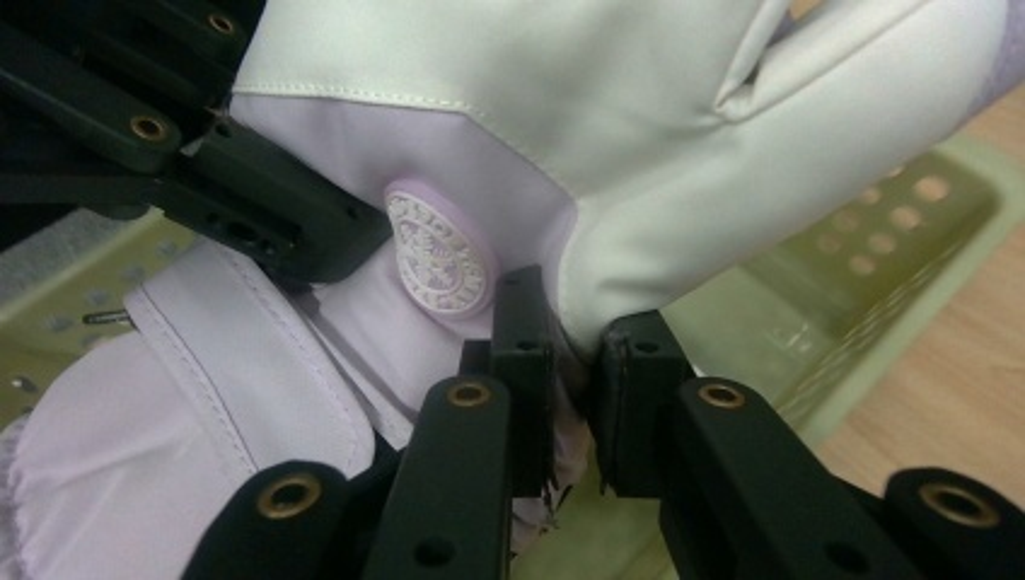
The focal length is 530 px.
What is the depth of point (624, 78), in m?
0.076
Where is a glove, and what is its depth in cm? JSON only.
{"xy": [508, 73], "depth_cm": 7.6}
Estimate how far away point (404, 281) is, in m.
0.099
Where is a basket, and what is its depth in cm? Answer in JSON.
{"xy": [883, 242], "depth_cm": 20.1}
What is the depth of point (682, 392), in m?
0.074
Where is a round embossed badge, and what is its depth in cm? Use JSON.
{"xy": [438, 257], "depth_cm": 9.5}
